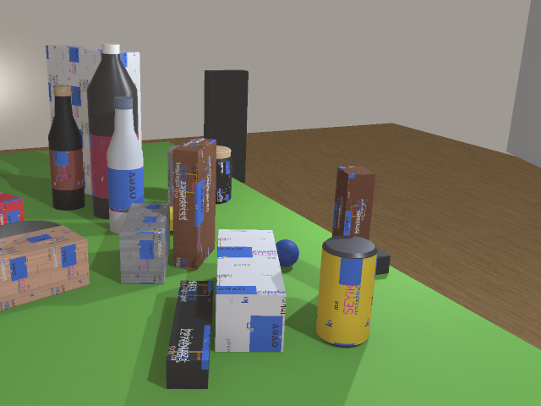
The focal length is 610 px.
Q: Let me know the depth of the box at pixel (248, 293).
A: Around 27.4 in.
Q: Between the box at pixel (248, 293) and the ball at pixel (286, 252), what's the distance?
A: Around 9.6 in.
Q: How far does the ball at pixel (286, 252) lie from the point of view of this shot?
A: Around 36.8 in.
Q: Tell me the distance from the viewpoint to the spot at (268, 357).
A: Around 27.9 in.
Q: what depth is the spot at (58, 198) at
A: Around 45.7 in.
